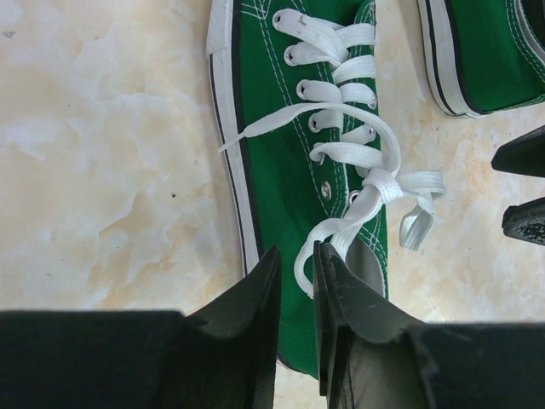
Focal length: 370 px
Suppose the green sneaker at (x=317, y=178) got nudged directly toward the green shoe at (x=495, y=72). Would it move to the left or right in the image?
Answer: Right.
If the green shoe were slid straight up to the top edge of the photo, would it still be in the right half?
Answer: Yes.
